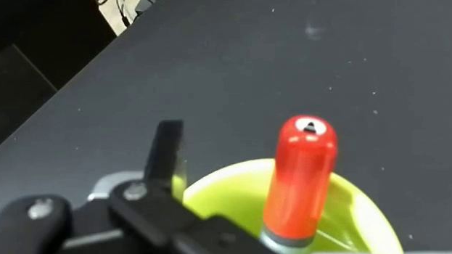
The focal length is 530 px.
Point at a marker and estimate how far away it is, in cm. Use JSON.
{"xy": [307, 145], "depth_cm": 15.6}
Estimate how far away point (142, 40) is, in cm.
37.7
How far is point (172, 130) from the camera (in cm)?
14.7
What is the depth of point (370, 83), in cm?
30.4
